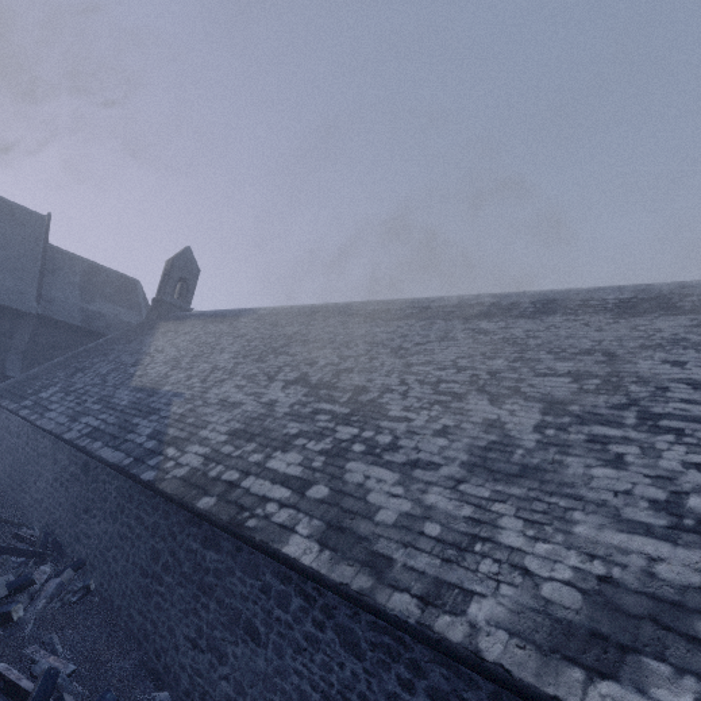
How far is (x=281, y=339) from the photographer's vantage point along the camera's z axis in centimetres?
1394

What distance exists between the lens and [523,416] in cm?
704

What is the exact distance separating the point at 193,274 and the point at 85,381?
10.3m

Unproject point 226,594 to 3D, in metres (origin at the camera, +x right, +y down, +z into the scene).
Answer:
(-1.84, 3.58, 6.18)

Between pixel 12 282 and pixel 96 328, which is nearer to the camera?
pixel 12 282

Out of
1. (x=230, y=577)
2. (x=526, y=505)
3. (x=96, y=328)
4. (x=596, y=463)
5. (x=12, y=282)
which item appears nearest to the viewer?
(x=526, y=505)

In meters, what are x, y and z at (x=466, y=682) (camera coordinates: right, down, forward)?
(1.05, 3.05, 4.05)

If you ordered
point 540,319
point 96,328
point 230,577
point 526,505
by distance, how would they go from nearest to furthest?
1. point 526,505
2. point 230,577
3. point 540,319
4. point 96,328

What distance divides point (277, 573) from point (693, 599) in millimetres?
4387

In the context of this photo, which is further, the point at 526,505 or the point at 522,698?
the point at 526,505

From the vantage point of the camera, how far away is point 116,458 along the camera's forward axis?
9189mm

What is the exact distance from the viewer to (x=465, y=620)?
165 inches

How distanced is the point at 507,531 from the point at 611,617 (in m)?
1.24

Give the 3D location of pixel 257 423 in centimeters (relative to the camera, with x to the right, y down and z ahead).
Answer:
(-198, 154, 892)

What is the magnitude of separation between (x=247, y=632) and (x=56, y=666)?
2.99 metres

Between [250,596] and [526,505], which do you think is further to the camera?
[250,596]

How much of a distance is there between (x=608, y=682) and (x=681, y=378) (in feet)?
16.5

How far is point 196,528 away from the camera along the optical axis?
701 cm

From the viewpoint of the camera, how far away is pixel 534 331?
992 centimetres

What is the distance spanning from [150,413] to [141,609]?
4.96 meters

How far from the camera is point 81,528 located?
375 inches

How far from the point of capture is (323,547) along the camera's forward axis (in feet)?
17.8

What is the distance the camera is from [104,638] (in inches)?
273
